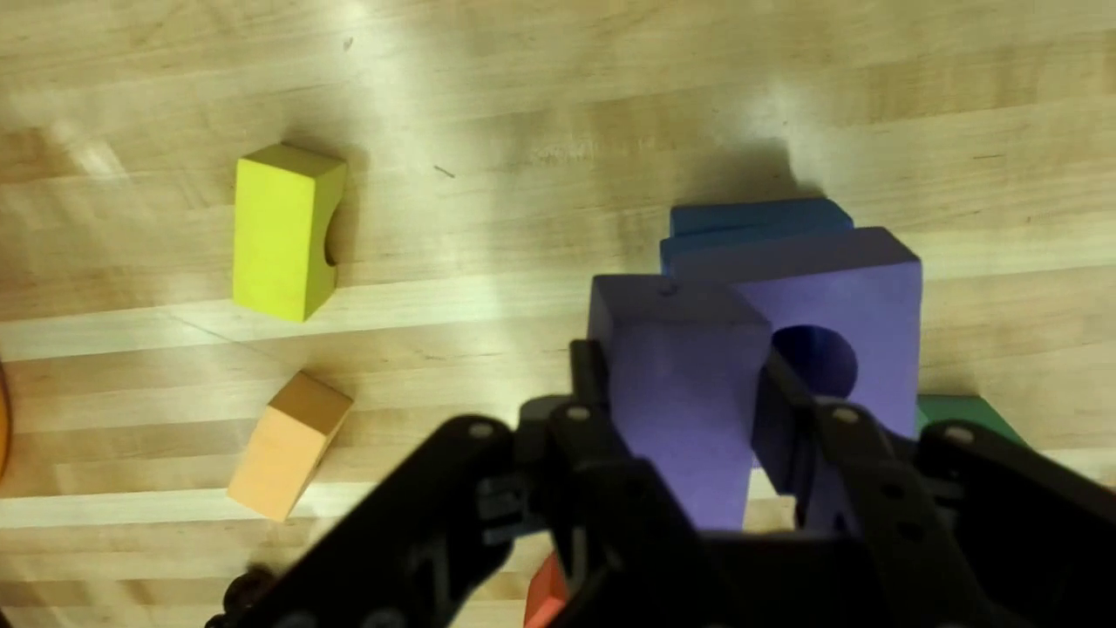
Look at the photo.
- the holed block located at (881, 323)/the yellow block located at (275, 235) farther from lens: yellow block
- the orange block located at (280, 454) width, estimated (mm): 40
- approx. length of the orange block located at (280, 454) (mm): 85
- lens-to-purple block located at (685, 409) distance (mm): 154
